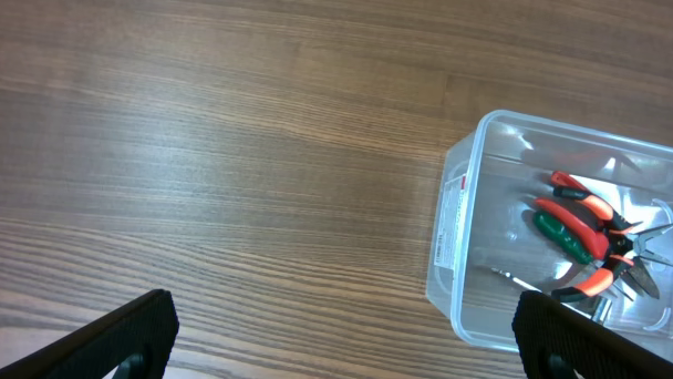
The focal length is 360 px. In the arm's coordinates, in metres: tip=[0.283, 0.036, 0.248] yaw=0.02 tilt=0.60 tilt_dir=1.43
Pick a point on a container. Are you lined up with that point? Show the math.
Container: at (643, 174)
Spot straight below the gripper: (319, 249)
Gap right in the picture ~ 0.352 m
Gap up in the picture ~ 0.081 m
Picture right, in the arm's axes = (cos(yaw), sin(yaw)) = (cos(0.02), sin(0.02)) = (1.000, 0.020)
Picture up, in the arm's axes = (-sin(yaw), cos(yaw)) = (-0.020, 1.000)
Move = gap right * picture right + gap up * picture up = 0.352 * (1.000, 0.020) + 0.081 * (-0.020, 1.000) = (0.350, 0.088) m
New position = tip + move = (0.283, 0.036) + (0.350, 0.088) = (0.633, 0.124) m
Distance to move = sqrt(0.350**2 + 0.088**2) = 0.361 m
Lined up (within 0.02 m)? 0.361 >= 0.02, so no
